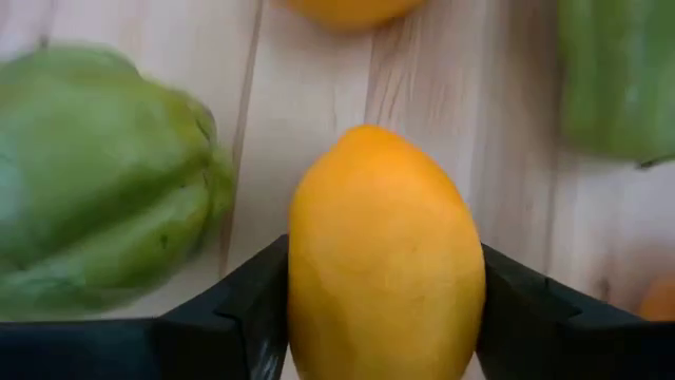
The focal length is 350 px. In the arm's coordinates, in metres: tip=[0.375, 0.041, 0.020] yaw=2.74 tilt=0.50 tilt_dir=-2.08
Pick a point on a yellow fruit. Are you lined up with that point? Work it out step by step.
Yellow fruit: pixel (385, 243)
Spot straight below the gripper: (375, 252)
Gap right in the image ≈ -0.004 m
Gap up in the image ≈ 0.004 m
Image right, in the arm's axes = (cos(yaw), sin(yaw)) = (cos(2.74), sin(2.74)) = (-0.920, 0.391)
Image up, in the arm's axes = (-sin(yaw), cos(yaw)) = (-0.391, -0.920)
Move = gap right × image right + gap up × image up = -0.004 × (-0.920, 0.391) + 0.004 × (-0.391, -0.920) = (0.002, -0.005) m
Target = tip + move = (0.375, 0.041) + (0.002, -0.005) = (0.377, 0.036) m
Length of the move = √(0.002² + (-0.005)²) = 0.005 m
Lined up (within 0.02 m)? 0.005 < 0.02, so yes
